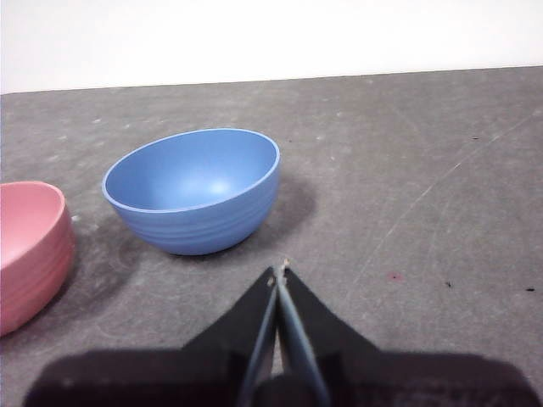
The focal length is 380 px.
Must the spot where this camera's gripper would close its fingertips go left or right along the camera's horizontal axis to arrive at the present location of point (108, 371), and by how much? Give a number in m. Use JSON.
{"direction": "left", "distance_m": 0.024}

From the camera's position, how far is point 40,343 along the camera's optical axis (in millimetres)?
273

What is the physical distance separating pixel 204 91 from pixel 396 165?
1.502 ft

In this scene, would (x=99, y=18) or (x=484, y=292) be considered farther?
(x=99, y=18)

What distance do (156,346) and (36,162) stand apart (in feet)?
1.370

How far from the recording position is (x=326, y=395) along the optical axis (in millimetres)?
68

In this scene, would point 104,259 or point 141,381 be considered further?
point 104,259

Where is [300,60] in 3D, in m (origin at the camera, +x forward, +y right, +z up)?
(0.745, 0.044, 0.276)

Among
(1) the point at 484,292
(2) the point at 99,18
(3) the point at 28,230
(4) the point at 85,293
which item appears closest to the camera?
(1) the point at 484,292

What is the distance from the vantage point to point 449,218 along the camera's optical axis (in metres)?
0.338

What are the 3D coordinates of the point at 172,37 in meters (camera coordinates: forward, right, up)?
(0.770, -0.212, 0.330)

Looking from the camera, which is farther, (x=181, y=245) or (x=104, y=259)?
(x=104, y=259)

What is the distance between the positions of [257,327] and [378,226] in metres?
0.269

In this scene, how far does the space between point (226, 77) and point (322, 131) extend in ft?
1.155

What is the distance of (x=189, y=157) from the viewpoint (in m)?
0.385

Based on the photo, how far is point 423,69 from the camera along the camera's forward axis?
71.0cm

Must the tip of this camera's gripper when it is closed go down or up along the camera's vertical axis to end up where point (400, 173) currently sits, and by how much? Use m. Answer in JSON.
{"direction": "up", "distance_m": 0.057}

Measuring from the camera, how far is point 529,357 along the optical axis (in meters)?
0.224

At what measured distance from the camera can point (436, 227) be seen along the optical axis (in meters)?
0.330

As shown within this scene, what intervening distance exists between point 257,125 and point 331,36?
0.879 ft

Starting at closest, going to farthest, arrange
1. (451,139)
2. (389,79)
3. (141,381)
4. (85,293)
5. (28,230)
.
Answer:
(141,381) → (85,293) → (28,230) → (451,139) → (389,79)

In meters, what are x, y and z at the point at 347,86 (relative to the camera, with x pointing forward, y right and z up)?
(0.678, 0.122, 0.205)

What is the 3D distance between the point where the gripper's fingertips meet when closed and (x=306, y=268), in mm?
177

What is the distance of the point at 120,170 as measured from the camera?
342 mm

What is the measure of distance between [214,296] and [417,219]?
0.189 metres

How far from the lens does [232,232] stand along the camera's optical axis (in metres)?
0.294

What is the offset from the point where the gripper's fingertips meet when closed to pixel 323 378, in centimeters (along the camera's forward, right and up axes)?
(-6.4, 0.8, -0.6)
